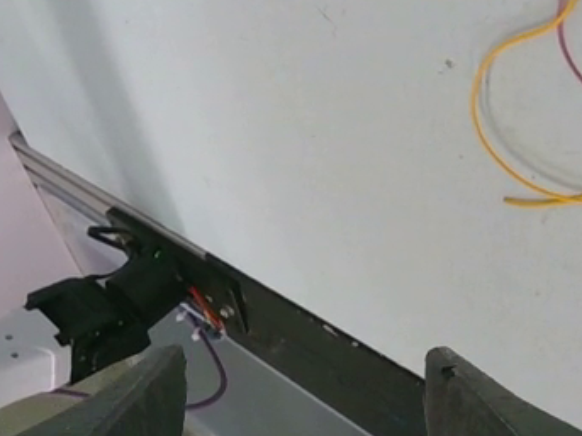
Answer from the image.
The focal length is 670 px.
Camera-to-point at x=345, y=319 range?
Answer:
approx. 49.0 centimeters
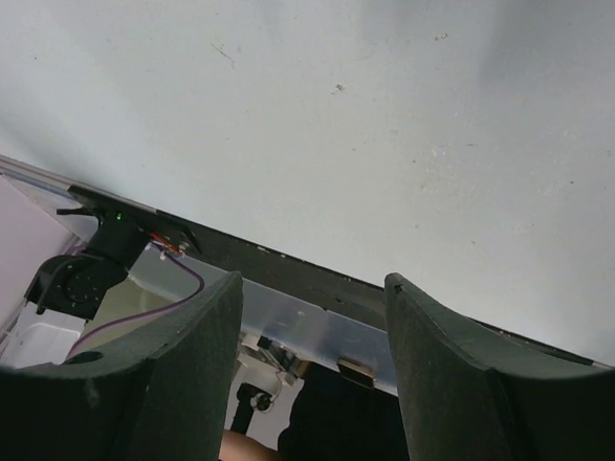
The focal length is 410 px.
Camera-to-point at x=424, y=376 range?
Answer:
approx. 9.4 centimeters
